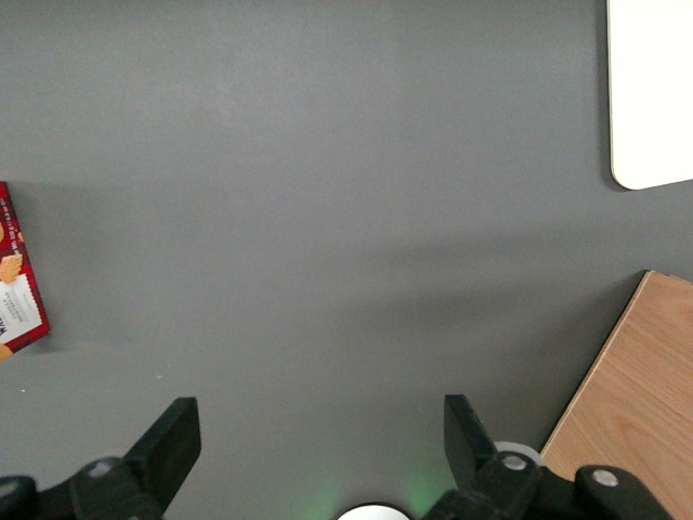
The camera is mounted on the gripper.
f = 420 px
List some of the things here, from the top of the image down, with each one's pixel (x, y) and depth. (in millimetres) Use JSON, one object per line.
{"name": "white rectangular board", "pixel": [651, 41], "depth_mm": 491}
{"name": "red cracker box", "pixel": [23, 316], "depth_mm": 546}

